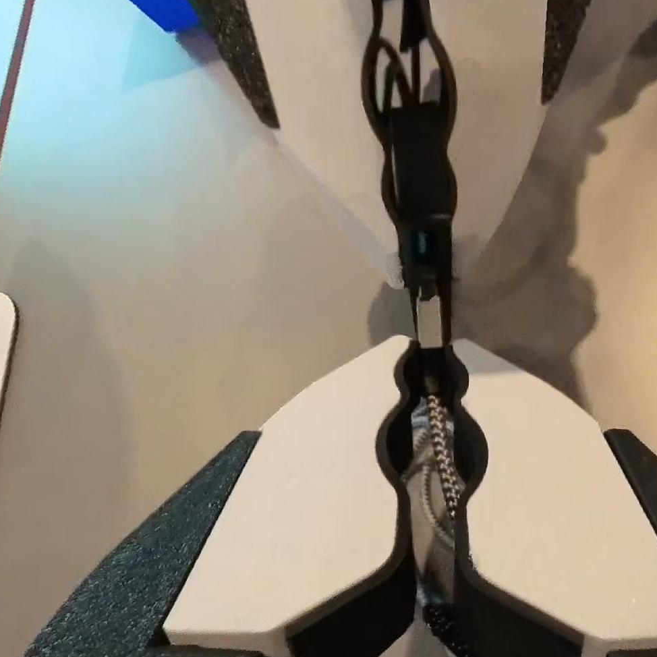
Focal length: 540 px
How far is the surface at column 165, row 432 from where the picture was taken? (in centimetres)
30.7 centimeters
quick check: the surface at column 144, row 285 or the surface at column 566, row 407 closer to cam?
the surface at column 566, row 407
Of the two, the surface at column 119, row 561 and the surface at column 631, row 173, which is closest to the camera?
the surface at column 119, row 561
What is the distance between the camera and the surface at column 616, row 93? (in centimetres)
23.1 centimeters
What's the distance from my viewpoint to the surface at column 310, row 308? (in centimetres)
28.3 centimeters
